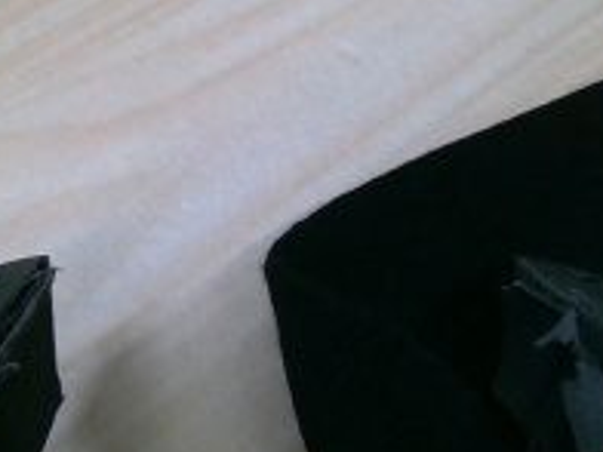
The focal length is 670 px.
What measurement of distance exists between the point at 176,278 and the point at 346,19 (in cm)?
6.0

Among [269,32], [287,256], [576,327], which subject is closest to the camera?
[576,327]

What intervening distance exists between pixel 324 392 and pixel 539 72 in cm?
7.4

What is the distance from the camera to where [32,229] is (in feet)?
0.39

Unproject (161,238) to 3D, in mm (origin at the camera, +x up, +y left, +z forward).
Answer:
(-2, 25, 117)

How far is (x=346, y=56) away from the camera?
13.0cm

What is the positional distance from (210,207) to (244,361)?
0.03m

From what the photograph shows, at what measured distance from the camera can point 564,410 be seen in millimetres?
83

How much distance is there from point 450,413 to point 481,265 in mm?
22

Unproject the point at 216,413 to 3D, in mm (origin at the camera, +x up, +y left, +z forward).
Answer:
(-31, 14, 107)

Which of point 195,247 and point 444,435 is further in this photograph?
point 195,247

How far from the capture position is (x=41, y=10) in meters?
0.13

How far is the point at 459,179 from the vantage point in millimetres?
108

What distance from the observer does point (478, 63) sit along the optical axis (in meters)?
0.13

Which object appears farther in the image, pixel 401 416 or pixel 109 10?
pixel 109 10

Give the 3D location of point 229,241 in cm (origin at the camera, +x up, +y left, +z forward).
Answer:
(-0.3, 1.3, 11.7)

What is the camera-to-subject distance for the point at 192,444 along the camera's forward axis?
0.10 meters

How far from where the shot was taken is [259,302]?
0.11 metres

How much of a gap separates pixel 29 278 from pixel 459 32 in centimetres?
9.1

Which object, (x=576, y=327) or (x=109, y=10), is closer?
(x=576, y=327)

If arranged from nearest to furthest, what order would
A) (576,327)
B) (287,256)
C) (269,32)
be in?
(576,327)
(287,256)
(269,32)

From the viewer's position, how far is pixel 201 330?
0.367ft

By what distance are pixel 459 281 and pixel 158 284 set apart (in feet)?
0.16
